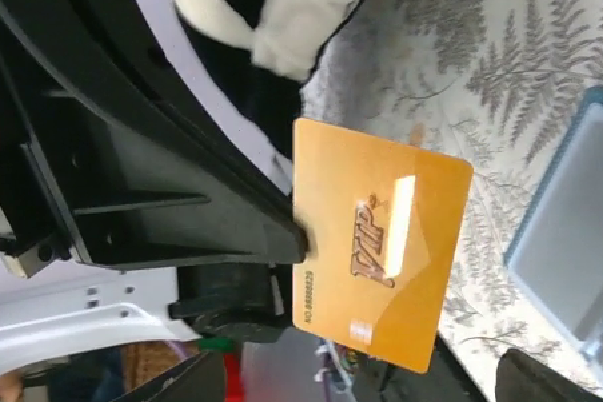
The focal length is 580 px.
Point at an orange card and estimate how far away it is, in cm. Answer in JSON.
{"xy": [382, 190], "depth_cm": 16.8}
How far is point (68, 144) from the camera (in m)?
0.187
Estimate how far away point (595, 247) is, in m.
0.258
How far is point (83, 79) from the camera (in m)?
0.170
